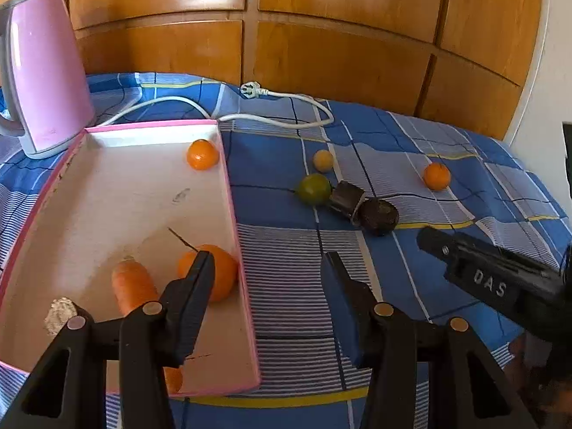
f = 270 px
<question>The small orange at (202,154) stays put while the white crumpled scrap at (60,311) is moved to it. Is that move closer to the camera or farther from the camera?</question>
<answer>Farther.</answer>
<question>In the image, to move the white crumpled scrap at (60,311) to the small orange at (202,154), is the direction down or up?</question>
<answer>Up.</answer>
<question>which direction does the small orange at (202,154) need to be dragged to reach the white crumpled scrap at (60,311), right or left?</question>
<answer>Left.</answer>
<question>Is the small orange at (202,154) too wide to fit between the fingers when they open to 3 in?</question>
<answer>No.</answer>
